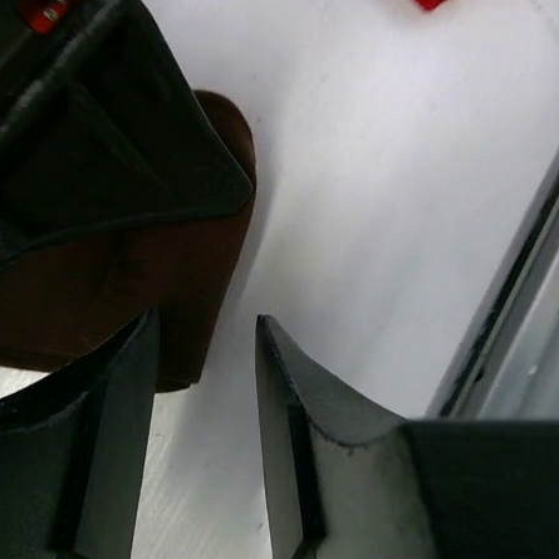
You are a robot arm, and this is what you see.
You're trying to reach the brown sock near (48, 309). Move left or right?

left

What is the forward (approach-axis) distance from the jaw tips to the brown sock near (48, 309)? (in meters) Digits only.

0.020

